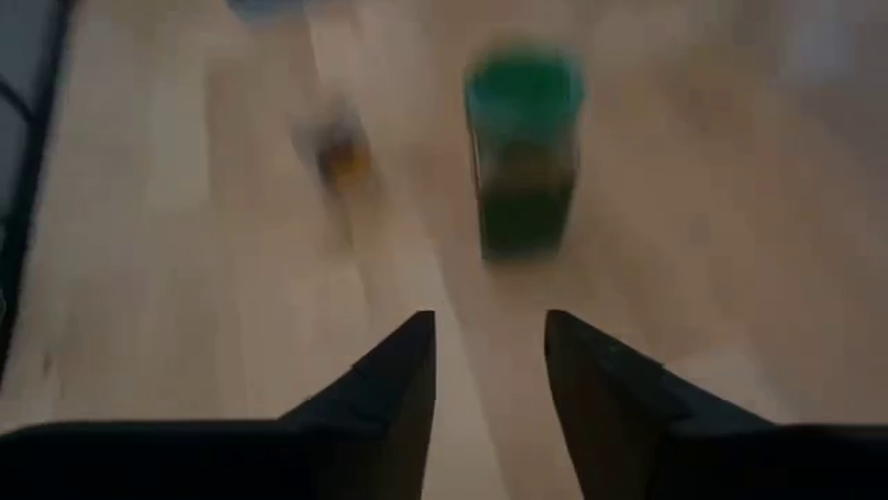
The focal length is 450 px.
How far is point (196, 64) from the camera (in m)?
0.360
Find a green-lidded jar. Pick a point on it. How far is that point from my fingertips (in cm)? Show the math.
Where the fingertips would meet: at (491, 328), depth: about 10.9 cm
Green-lidded jar: at (525, 78), depth: about 18.0 cm
Ahead = object depth - fingertip depth = 18.0 - 10.9 = 7.1 cm
Right of the fingertips: about 2.1 cm
Down from the fingertips: about -8.8 cm
Straight-line distance = sqrt(ahead^2 + right^2 + down^2) = sqrt(7.1^2 + 2.1^2 + (-8.8)^2) = 11.5 cm
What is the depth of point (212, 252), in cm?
27.2
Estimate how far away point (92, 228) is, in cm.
28.9
